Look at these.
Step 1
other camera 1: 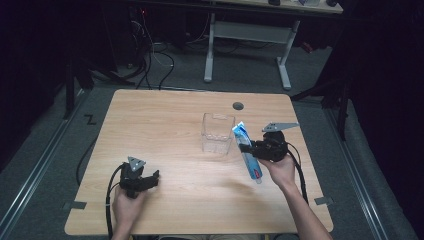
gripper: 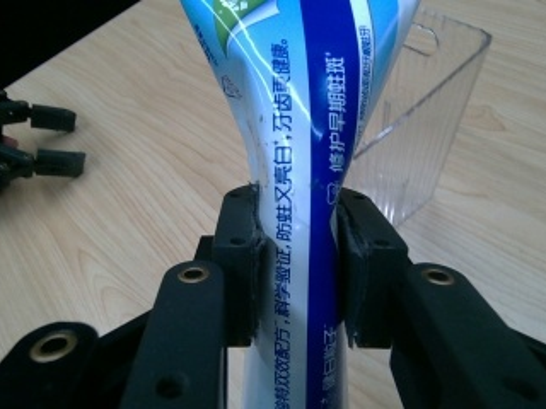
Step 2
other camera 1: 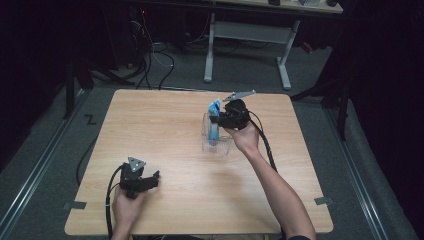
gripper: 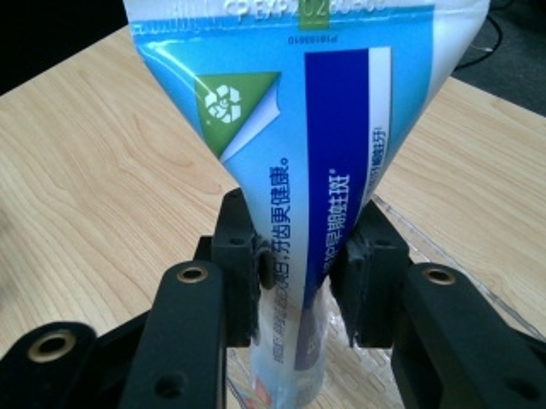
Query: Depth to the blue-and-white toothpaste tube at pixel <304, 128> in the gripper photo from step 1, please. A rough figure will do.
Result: 8cm
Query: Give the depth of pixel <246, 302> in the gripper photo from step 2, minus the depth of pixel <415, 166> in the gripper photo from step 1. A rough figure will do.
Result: -12cm
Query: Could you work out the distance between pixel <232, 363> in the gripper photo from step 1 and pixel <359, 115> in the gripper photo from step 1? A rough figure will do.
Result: 19cm
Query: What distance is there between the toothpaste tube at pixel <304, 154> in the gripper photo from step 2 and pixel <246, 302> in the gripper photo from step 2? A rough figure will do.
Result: 3cm
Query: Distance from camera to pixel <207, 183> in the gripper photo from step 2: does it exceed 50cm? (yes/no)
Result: No
